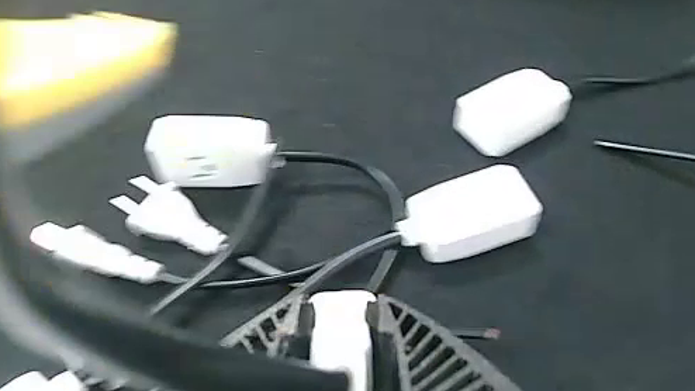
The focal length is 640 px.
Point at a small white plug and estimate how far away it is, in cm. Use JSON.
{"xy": [82, 248], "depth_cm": 27.1}
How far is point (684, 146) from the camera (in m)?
0.300
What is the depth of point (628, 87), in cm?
32.2
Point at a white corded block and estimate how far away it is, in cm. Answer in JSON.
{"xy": [512, 109], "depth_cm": 29.6}
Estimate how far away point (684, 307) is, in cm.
25.4
